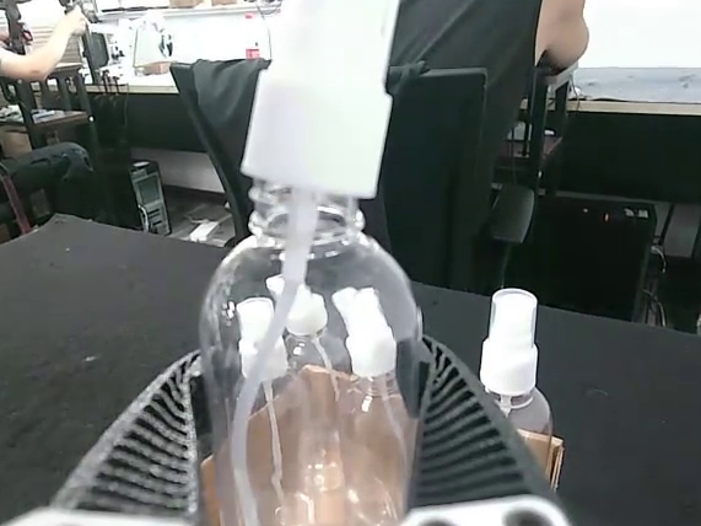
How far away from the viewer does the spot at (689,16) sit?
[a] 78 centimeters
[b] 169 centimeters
b
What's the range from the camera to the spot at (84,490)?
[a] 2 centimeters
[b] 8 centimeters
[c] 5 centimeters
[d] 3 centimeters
b
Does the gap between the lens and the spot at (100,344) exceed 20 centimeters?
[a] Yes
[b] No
a
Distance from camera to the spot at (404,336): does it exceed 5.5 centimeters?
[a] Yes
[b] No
a
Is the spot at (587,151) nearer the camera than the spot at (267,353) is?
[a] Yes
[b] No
b
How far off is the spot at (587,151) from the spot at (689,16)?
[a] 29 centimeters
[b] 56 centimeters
b
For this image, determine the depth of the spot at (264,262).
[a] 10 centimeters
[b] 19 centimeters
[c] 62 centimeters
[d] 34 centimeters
a
